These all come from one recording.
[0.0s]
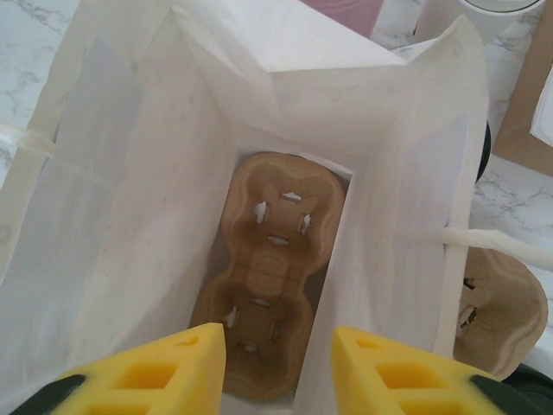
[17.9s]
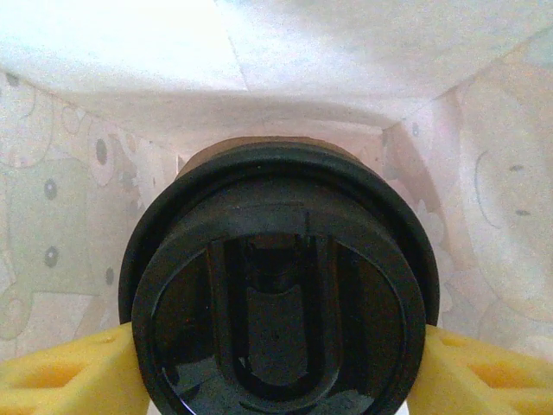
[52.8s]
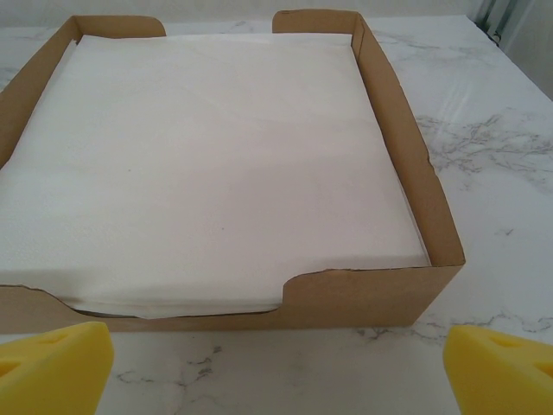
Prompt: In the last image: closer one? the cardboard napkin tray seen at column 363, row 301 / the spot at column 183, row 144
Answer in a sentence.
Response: Between the spot at column 183, row 144 and the cardboard napkin tray seen at column 363, row 301, the nearer to the camera turns out to be the cardboard napkin tray seen at column 363, row 301.

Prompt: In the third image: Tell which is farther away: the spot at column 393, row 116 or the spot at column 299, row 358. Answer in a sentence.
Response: Looking at the spot at column 393, row 116 and the spot at column 299, row 358, the one further back is the spot at column 393, row 116.

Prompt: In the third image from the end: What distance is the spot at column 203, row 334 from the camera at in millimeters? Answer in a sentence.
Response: Along the camera's viewing axis, the spot at column 203, row 334 is 82 mm out.

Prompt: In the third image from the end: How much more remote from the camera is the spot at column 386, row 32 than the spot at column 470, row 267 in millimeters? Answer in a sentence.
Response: The depth of the spot at column 386, row 32 minus the depth of the spot at column 470, row 267 comes out to 87 mm.

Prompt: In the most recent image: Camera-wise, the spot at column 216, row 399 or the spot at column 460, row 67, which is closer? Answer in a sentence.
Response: The nearer to the camera, of the spot at column 216, row 399 and the spot at column 460, row 67, is the spot at column 216, row 399.

